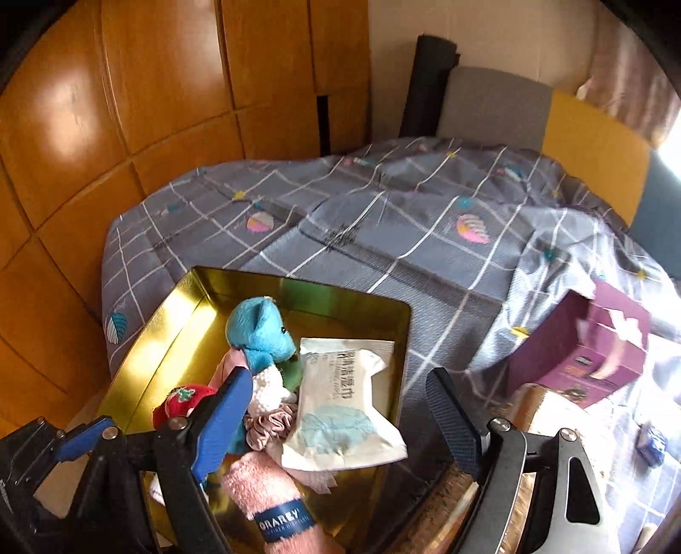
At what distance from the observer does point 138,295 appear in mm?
344

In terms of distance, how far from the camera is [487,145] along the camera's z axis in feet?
2.04

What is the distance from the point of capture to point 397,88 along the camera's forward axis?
0.95 m

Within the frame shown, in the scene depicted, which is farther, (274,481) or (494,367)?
(494,367)

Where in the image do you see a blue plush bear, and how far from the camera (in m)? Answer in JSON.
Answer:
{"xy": [259, 332], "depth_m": 0.219}

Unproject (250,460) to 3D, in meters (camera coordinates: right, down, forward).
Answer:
(-0.067, 0.124, 0.163)

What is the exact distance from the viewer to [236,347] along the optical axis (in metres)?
0.23

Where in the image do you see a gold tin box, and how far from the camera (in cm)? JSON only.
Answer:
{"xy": [178, 307], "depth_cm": 28.9}

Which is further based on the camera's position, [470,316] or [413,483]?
[470,316]

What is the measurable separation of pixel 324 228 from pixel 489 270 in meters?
0.26

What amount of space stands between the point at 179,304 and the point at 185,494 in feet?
0.99

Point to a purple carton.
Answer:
(583, 353)

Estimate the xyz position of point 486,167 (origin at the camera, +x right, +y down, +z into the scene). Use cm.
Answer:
(35.4, -31.1, 49.8)

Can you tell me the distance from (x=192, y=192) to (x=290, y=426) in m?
0.68

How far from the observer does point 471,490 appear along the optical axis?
0.10 m

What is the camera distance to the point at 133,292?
0.35m

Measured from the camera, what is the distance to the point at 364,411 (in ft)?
0.53

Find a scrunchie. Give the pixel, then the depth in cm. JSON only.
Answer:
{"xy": [268, 426], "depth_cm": 16.7}

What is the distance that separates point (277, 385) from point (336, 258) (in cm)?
22.3

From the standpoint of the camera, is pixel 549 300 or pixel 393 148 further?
pixel 393 148

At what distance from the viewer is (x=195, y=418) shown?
0.07 metres
